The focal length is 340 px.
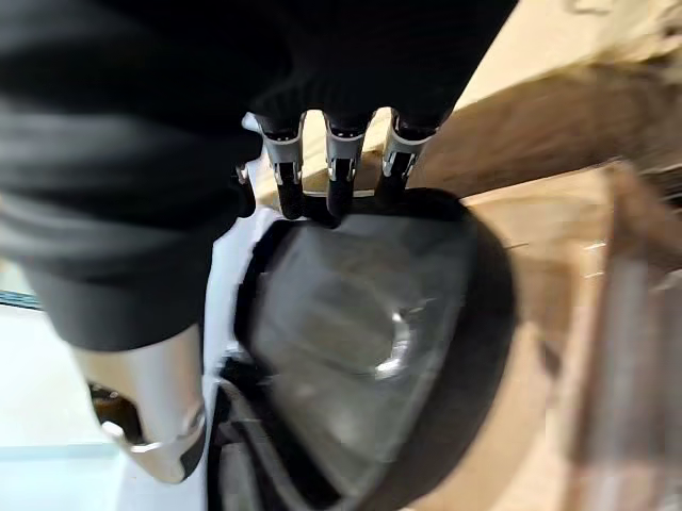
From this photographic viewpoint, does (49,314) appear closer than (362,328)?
Yes

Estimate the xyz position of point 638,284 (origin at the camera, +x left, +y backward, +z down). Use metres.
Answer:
(-0.095, -0.102, 0.004)

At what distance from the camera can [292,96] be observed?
6.9cm

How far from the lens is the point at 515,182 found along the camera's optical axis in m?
0.155

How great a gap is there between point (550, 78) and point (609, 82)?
16mm

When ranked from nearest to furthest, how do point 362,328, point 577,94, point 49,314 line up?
point 49,314 → point 577,94 → point 362,328

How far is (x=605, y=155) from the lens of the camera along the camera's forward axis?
0.122 m

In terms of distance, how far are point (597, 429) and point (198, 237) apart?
11.7cm

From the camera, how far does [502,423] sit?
111 mm

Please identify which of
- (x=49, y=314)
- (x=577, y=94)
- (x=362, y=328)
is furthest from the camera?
(x=362, y=328)

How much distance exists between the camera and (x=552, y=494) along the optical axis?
0.096m

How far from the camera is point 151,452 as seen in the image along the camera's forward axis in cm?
7.2

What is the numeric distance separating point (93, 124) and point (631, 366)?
0.449 feet

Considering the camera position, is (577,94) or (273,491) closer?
(577,94)

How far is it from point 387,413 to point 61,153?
129 mm

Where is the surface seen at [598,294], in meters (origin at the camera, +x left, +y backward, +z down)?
(-0.085, -0.104, 0.007)

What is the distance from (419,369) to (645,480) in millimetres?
67

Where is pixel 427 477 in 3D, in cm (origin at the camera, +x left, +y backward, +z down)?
(-3.5, -11.4, 7.0)

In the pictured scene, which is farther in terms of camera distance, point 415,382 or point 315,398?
point 315,398

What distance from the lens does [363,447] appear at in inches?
5.35

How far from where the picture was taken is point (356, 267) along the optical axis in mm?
189

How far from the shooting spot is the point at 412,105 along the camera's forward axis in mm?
79

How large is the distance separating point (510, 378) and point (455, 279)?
1.50 inches
